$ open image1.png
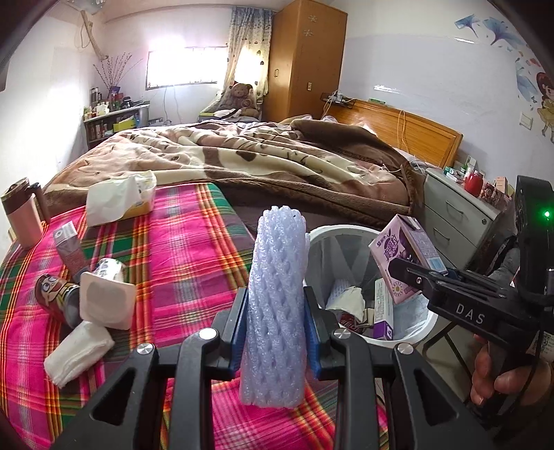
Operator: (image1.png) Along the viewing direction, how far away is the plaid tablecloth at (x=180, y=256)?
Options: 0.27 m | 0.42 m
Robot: 0.27 m
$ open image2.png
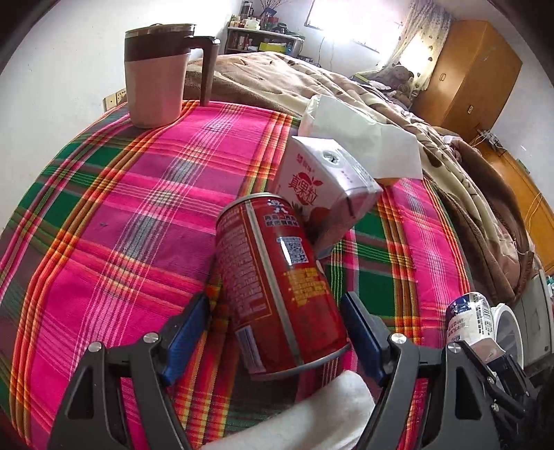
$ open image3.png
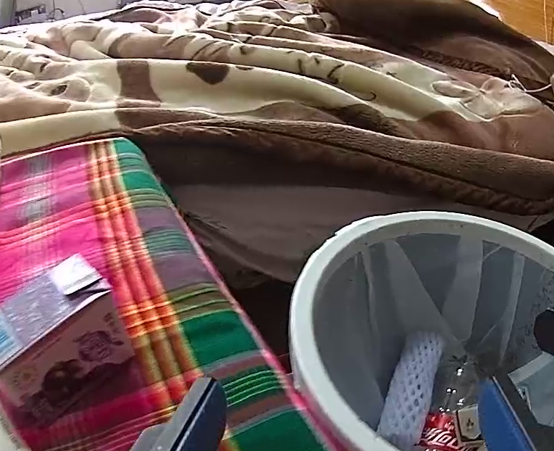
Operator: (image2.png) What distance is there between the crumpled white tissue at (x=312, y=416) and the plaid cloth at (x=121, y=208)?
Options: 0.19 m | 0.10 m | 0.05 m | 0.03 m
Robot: 0.19 m
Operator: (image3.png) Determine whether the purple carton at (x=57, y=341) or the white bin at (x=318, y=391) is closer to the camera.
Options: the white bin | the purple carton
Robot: the purple carton
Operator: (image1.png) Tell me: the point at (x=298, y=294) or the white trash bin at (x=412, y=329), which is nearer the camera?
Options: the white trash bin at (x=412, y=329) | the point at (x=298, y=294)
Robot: the point at (x=298, y=294)
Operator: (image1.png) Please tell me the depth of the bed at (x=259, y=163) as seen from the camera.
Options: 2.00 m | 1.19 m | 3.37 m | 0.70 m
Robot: 0.70 m
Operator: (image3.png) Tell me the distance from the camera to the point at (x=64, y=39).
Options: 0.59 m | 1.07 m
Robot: 1.07 m
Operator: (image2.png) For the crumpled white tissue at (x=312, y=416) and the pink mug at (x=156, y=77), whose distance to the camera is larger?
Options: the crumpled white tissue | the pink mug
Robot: the pink mug
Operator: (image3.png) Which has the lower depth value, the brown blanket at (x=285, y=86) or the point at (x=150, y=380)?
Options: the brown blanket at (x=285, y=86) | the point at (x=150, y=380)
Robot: the point at (x=150, y=380)
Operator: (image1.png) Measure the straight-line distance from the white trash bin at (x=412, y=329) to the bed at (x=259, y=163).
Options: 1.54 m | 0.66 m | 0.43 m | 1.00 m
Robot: 0.66 m
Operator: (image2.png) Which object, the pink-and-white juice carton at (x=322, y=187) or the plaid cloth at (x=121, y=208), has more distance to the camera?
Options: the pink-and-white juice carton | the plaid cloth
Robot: the plaid cloth
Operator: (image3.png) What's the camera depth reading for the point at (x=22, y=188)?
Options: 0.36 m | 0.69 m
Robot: 0.36 m
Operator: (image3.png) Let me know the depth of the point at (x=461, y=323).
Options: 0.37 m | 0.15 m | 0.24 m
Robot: 0.37 m
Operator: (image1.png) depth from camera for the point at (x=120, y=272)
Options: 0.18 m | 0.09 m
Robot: 0.18 m
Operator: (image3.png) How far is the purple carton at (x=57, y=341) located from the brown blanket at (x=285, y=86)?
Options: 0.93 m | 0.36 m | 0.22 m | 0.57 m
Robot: 0.57 m
